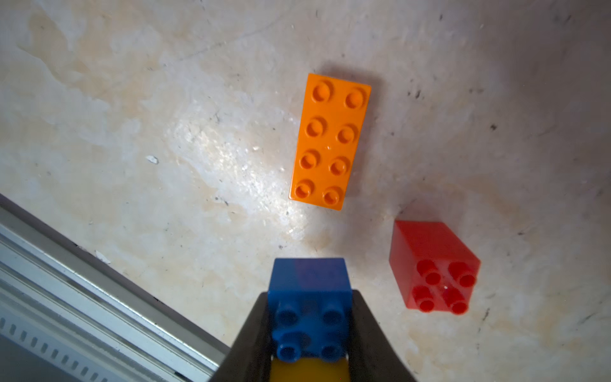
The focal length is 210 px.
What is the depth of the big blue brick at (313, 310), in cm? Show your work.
Physical span: about 3.0 cm
Opposite edges: (269, 310), (350, 310)
Span in pixels = 350 - 269 = 81 px
Depth = focal length * physical span / span in pixels = 210 * 3.0 / 81 = 7.8 cm
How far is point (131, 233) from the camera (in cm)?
16.7
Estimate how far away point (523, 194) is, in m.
0.132
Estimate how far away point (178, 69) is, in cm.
12.8
